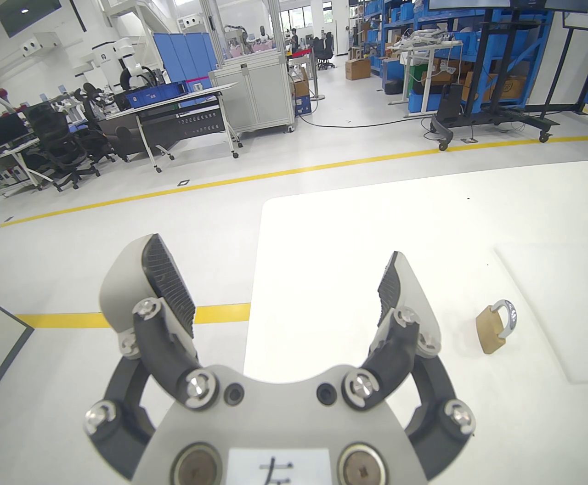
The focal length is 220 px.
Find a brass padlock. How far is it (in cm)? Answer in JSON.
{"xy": [493, 335], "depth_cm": 22.5}
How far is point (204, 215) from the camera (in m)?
1.93
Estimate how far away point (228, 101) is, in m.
2.84
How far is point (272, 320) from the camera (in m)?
0.31
